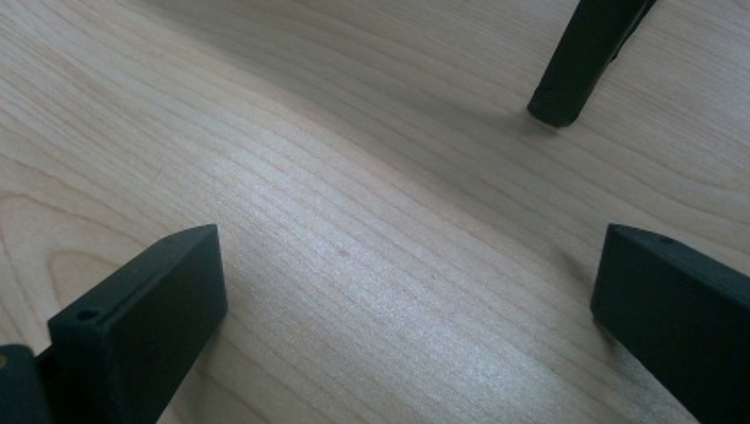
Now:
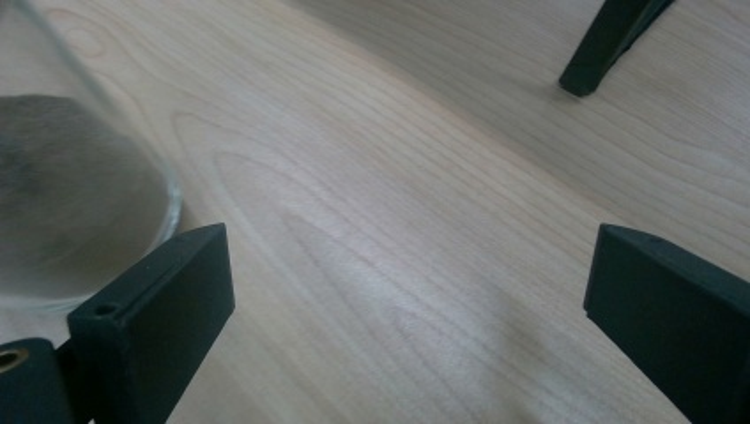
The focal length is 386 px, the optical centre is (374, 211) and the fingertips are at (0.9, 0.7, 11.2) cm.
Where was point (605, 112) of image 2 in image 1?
[592, 145]
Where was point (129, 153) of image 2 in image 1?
out of view
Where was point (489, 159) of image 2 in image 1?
[437, 230]
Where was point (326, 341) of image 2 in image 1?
out of view
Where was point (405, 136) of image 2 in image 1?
[321, 205]
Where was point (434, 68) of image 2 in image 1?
[365, 100]
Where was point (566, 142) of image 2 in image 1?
[546, 192]
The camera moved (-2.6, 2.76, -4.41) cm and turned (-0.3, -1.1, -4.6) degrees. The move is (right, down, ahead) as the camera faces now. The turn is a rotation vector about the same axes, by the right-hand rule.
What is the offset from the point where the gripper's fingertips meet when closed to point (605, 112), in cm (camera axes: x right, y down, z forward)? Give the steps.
Match in image 1: (592, 145)
Lens distortion: small
Without the rotation = (592, 145) rotated by (0.3, 1.1, 4.6) degrees = (607, 160)
Parallax in y = 160 − 112 = 48 px
Pixels from centre = 160 − 211 = -51 px
Depth = (focal length × move down − pixels from centre × move ahead) / parallax = (386 × 2.76 − (-51) × (-4.41)) / 48 = (1065.36 − 224.91) / 48 = 840.45 / 48 = 17.5 cm
Right of the camera ≈ 10.6 cm
Down from the camera ≈ -4.6 cm
From the fingertips = (right, down, depth) − fingertips = (10.6, -4.6, 17.5) − (0.9, 0.7, 11.2) = (9.7, -5.3, 6.3) cm
Between the fingers? no
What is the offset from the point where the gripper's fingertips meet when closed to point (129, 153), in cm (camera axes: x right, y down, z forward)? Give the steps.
Match in image 1: out of view, so can't triangulate
Depth by eye ≈ 9.4 cm
Right of the camera = (x − centre x) × depth / focal length = (129 − 374) × 9.4 / 386 = -6.0 cm
Down from the camera = (y − centre y) × depth / focal length = (153 − 211) × 9.4 / 386 = -1.4 cm
From the fingertips = (right, down, depth) − fingertips = (-6.0, -1.4, 9.4) − (0.9, 0.7, 11.2) = (-6.9, -2.1, -1.8) cm
Between the fingers? no
